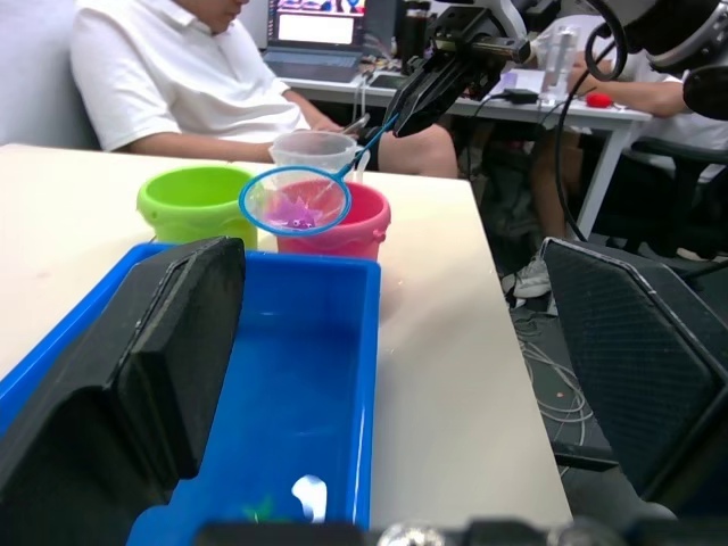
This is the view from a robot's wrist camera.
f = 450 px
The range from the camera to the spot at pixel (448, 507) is 260 millimeters.
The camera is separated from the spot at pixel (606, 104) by 1182 millimeters.
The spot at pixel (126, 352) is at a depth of 57 millimeters.
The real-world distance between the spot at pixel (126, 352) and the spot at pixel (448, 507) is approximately 254 millimeters.
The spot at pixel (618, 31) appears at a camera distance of 347 millimeters.
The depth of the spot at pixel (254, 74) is 1006 millimeters.
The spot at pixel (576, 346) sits 87 millimeters from the camera.
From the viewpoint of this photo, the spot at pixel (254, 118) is 959 millimeters away.
